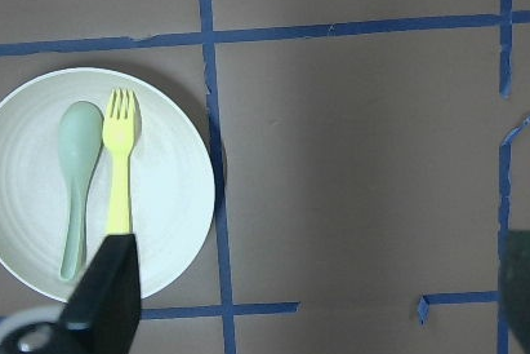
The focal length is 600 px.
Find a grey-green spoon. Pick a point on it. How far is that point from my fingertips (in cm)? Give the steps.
Where the fingertips would meet: at (318, 249), depth ~ 15.9 cm
Grey-green spoon: at (81, 120), depth ~ 48.7 cm
Forward = object depth - fingertip depth = 48.7 - 15.9 = 32.8 cm
Right of the fingertips ~ -16.7 cm
Down from the fingertips ~ -2.4 cm
Total distance = sqrt(forward**2 + right**2 + down**2) = sqrt(32.8**2 + (-16.7)**2 + (-2.4)**2) = 36.9 cm
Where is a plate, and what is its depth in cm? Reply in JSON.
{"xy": [16, 181], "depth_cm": 50.1}
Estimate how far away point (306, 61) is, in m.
0.48
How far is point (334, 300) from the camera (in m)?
0.51
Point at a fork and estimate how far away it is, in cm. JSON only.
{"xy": [119, 133], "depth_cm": 48.3}
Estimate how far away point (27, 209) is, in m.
0.51
